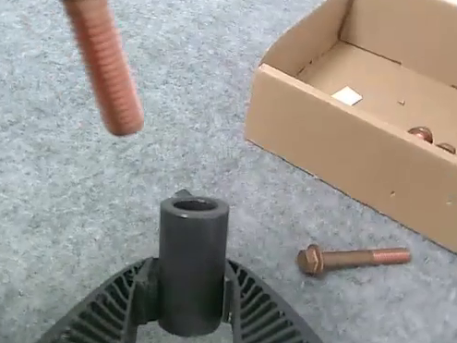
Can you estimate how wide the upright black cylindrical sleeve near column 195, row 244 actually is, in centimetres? 1.9 centimetres.
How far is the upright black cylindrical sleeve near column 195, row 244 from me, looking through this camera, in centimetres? 11.5 centimetres.
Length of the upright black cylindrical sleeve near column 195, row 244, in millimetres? 42 millimetres.
